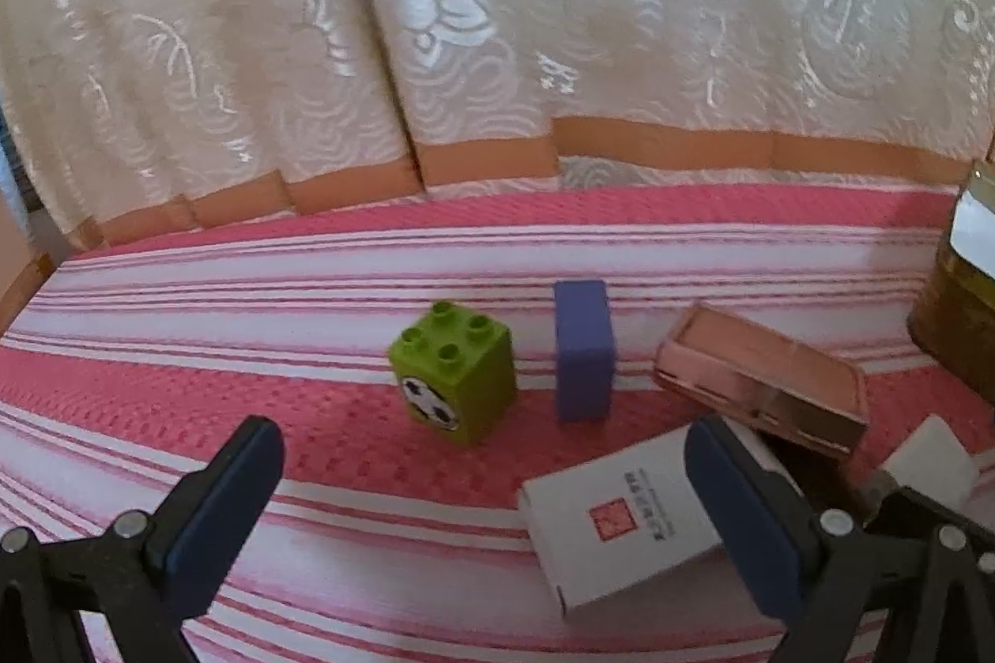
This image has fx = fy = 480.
<question>Would a person carrying the white box seen at <612, 521> over to the green toy brick seen at <454, 361> have to move it toward the right or the left side of the photo?</question>
<answer>left</answer>
<question>Does the purple block seen at <582, 310> come in narrower than 1.2 inches? Yes or no?</question>
<answer>yes</answer>
<question>Which way, up or down in the image, would the green toy brick seen at <454, 361> have to slide to end up at the white box seen at <612, 521>?</question>
<answer>down</answer>
<question>From the purple block seen at <582, 310>, in which camera directions and by how much does the white box seen at <612, 521> lie? Left/right, up/down, forward/back please. (in inches) Use signs: + is right and down and forward.</question>
<answer>[0.0, 2.2, -1.9]</answer>
